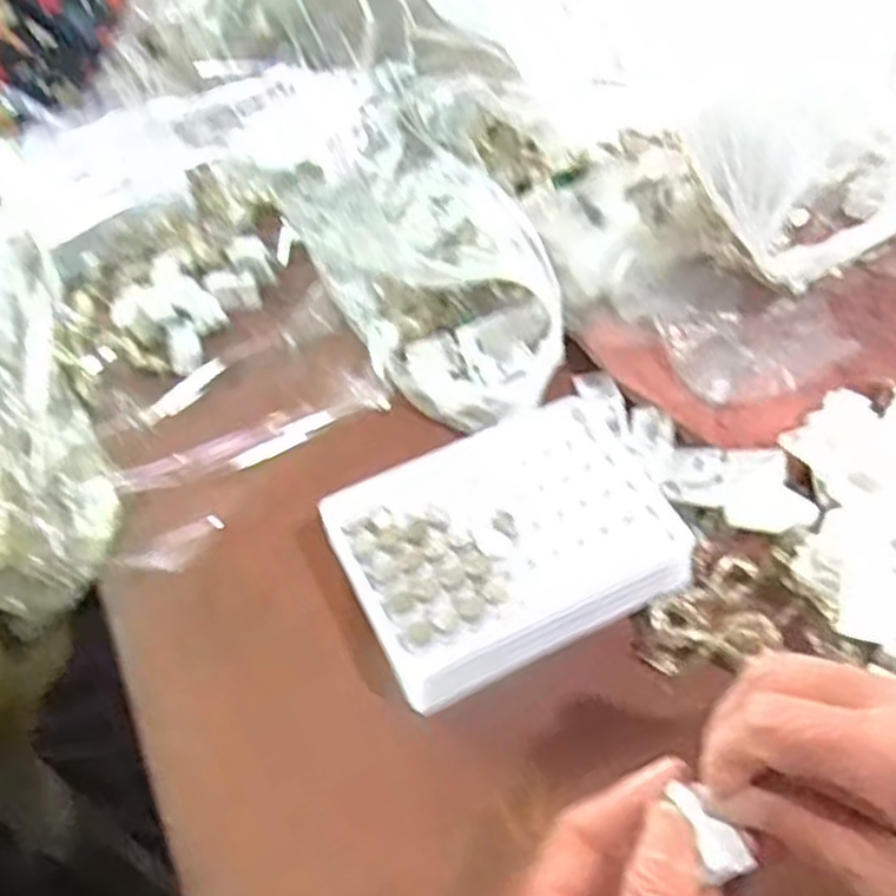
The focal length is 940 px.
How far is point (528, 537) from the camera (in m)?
0.39
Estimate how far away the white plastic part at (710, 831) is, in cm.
27.4
